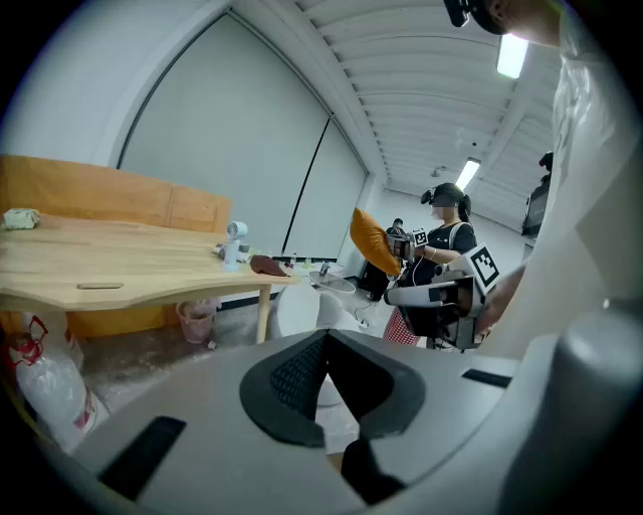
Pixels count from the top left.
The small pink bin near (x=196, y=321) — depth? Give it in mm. 759 mm
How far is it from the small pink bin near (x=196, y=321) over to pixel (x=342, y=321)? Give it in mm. 1149 mm
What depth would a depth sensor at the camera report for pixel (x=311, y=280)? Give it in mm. 1679 mm
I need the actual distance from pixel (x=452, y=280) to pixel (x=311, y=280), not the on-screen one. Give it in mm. 1545 mm
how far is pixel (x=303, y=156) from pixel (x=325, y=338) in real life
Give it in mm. 2047 mm
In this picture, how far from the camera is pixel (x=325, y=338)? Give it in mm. 98 mm
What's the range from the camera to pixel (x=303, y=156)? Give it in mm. 1665 mm
